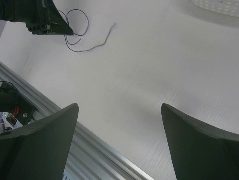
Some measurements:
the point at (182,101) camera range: 11.5 in
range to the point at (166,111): 5.4 in
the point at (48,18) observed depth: 12.7 in
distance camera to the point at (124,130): 13.2 in
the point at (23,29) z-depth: 20.9 in
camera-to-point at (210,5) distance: 11.1 in
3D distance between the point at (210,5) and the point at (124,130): 12.2 in
